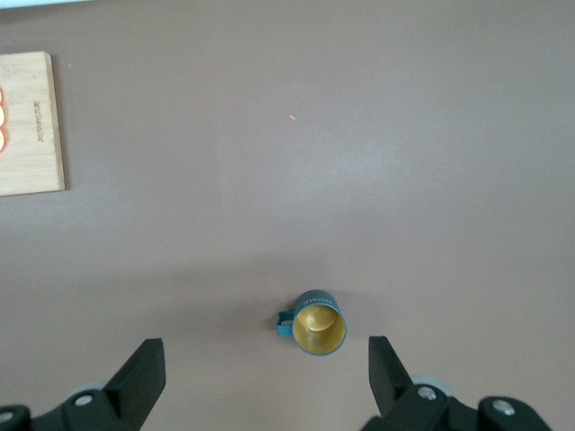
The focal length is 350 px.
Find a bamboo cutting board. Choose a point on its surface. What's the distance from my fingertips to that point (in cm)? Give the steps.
Where the fingertips would meet: at (266, 343), depth ≈ 16.4 cm
Bamboo cutting board: at (30, 154), depth ≈ 59.4 cm
Ahead = object depth - fingertip depth = 59.4 - 16.4 = 43.0 cm
Right of the fingertips ≈ -43.6 cm
Down from the fingertips ≈ -16.7 cm
Distance = sqrt(ahead^2 + right^2 + down^2) = sqrt(43.0^2 + (-43.6)^2 + (-16.7)^2) = 63.5 cm
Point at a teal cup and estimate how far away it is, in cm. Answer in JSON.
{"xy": [316, 325], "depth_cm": 59.5}
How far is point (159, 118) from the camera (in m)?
0.605
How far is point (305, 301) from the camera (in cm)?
57.9
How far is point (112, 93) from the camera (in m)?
0.605
